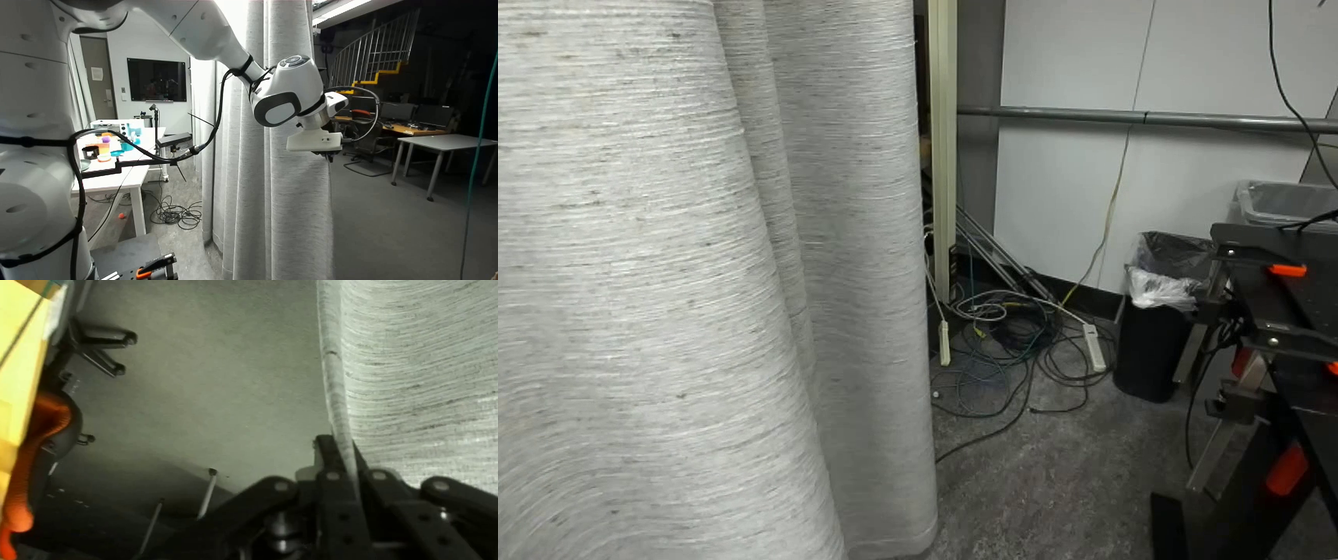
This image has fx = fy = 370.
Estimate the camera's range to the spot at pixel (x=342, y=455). 14 cm.
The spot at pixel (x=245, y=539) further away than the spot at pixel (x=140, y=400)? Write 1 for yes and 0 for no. 0
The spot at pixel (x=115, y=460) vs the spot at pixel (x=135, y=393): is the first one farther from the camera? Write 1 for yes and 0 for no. 1
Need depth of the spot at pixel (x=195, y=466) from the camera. 336 cm.
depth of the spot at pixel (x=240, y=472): 323 cm.
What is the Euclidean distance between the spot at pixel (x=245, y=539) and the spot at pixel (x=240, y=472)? 315 cm.
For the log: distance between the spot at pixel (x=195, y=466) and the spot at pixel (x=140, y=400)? 95 cm.
